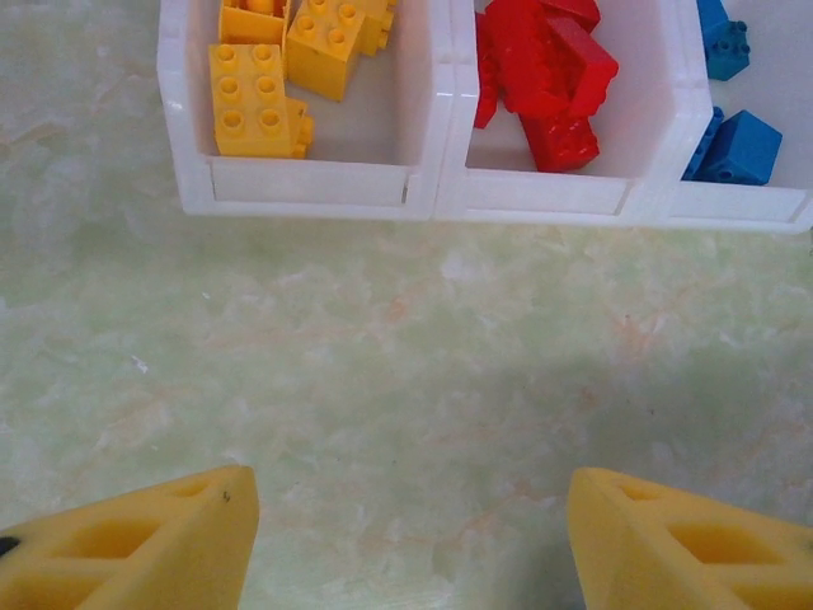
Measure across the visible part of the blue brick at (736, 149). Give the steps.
Physical size ~ 3.8 cm
Endpoints: (712, 142), (774, 162)
Apparent size = sqrt((774 - 712)**2 + (162 - 142)**2) = 65 px
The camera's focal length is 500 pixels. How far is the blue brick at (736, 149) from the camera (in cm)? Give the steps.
Distance from the camera = focal length * physical size / apparent size = 500 * 3.8 / 65 = 29.2 cm
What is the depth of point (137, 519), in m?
0.070
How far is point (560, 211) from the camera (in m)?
0.268
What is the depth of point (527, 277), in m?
0.295
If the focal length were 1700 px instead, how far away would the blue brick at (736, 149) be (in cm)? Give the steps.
Distance from the camera = focal length * physical size / apparent size = 1700 * 3.8 / 65 = 99.4 cm
